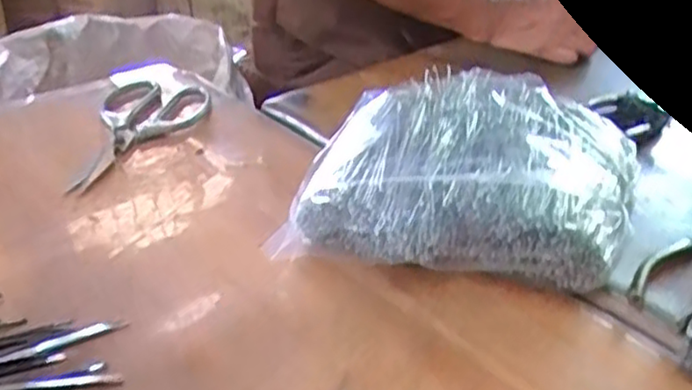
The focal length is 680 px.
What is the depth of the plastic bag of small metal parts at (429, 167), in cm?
52.2
